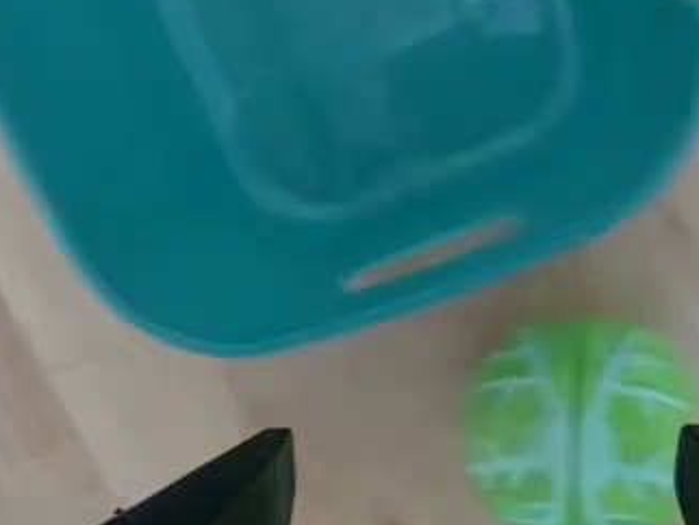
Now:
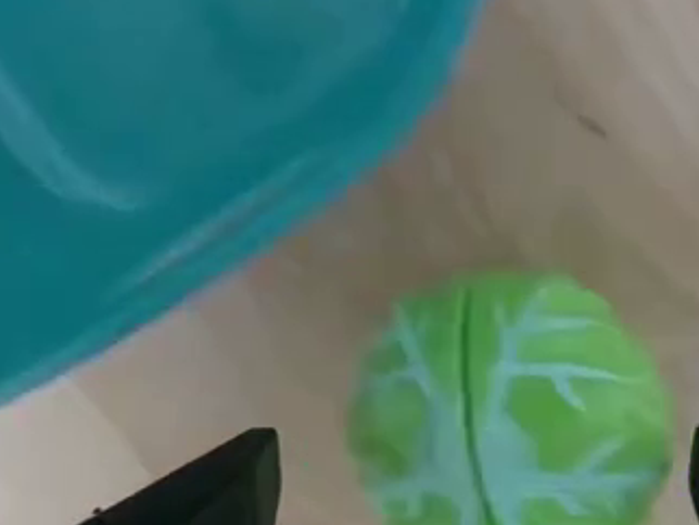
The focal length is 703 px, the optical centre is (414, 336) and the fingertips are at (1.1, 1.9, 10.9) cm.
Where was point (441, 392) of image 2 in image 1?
[556, 396]
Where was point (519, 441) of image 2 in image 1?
[609, 438]
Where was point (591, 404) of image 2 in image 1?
[660, 420]
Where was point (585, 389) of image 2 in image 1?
[658, 409]
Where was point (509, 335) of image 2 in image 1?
[612, 361]
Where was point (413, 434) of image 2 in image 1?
[528, 425]
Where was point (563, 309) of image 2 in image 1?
[648, 350]
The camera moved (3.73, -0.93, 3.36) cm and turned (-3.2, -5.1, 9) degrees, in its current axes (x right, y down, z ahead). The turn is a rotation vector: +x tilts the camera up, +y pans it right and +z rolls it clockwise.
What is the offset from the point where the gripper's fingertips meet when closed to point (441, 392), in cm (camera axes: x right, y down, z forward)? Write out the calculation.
In image 1: (556, 396)
Lens distortion: small
Corrected for the turn = (556, 396) rotated by (3.2, 5.1, -9) degrees = (627, 329)
Disparity in x = 627 − 441 = 186 px
Pixels from centre = 627 − 414 = 213 px
Depth = (focal length × move right − pixels from centre × move ahead) ÷ disparity = (703 × 3.73 − 213 × 3.36) ÷ 186 = (2622.19 − 715.68) ÷ 186 = 1906.51 ÷ 186 = 10.3 cm
Right of the camera = (x − centre x) × depth ÷ focal length = (441 − 414) × 10.3 ÷ 703 = 0.4 cm
Down from the camera = (y − centre y) × depth ÷ focal length = (392 − 336) × 10.3 ÷ 703 = 0.8 cm
From the fingertips = (right, down, depth) − fingertips = (0.4, 0.8, 10.3) − (1.1, 1.9, 10.9) = (-0.7, -1.1, -0.6) cm
If I closed now, would that point be between the fingertips? maybe
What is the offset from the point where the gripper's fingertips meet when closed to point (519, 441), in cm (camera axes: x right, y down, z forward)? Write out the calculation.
In image 1: (609, 438)
Lens distortion: small
Corrected for the turn = (609, 438) rotated by (3.2, 5.1, -9) degrees = (688, 363)
Disparity in x = 688 − 519 = 169 px
Pixels from centre = 688 − 414 = 274 px
Depth = (focal length × move right − pixels from centre × move ahead) ÷ disparity = (703 × 3.73 − 274 × 3.36) ÷ 169 = (2622.19 − 920.64) ÷ 169 = 1701.55 ÷ 169 = 10.1 cm
Right of the camera = (x − centre x) × depth ÷ focal length = (519 − 414) × 10.1 ÷ 703 = 1.5 cm
Down from the camera = (y − centre y) × depth ÷ focal length = (441 − 336) × 10.1 ÷ 703 = 1.5 cm
From the fingertips = (right, down, depth) − fingertips = (1.5, 1.5, 10.1) − (1.1, 1.9, 10.9) = (0.4, -0.4, -0.8) cm
If I closed now, would that point be between the fingertips? yes
